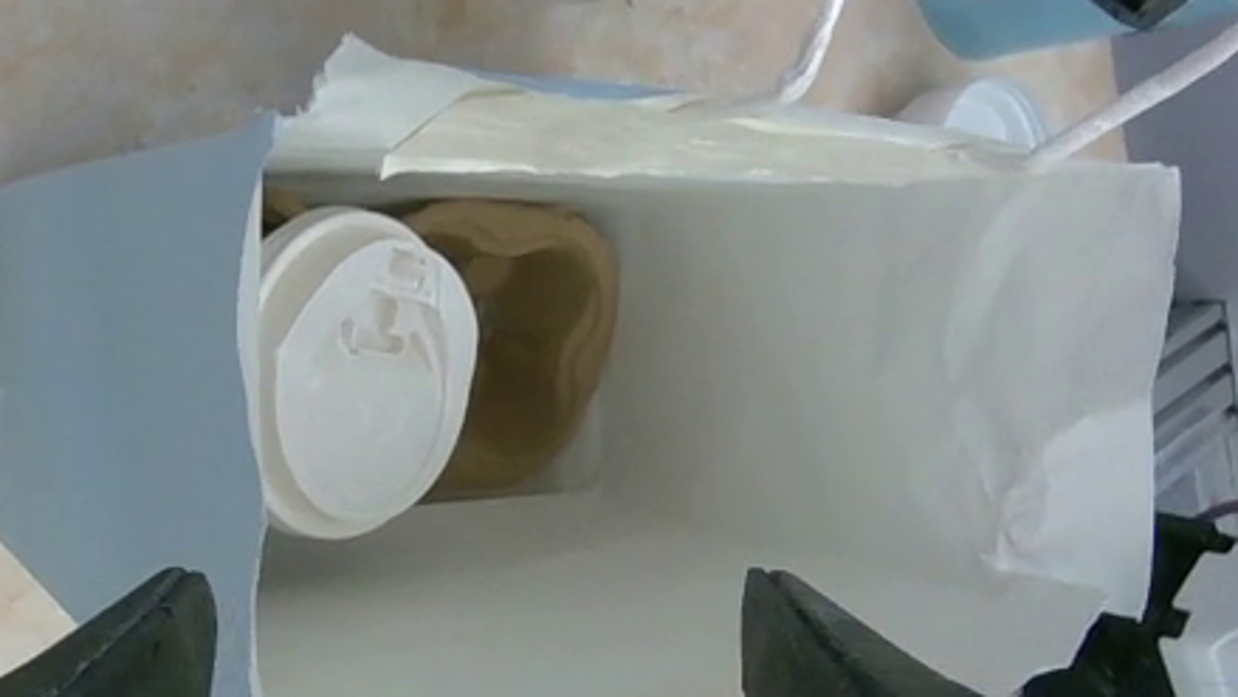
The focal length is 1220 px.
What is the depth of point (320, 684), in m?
0.30
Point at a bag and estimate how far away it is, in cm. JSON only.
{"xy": [923, 351], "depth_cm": 32.7}
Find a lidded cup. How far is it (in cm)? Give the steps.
Location: (368, 362)
Edges: (354, 536), (375, 212)
Size in the image = sqrt((375 - 354)^2 + (536 - 212)^2) = 325 px
Actual size: about 8.8 cm
Distance from the camera = focal length * actual size / size in the image = 1220 * 8.8 / 325 = 33.0 cm
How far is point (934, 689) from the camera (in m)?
0.10
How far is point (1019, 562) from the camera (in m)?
0.31
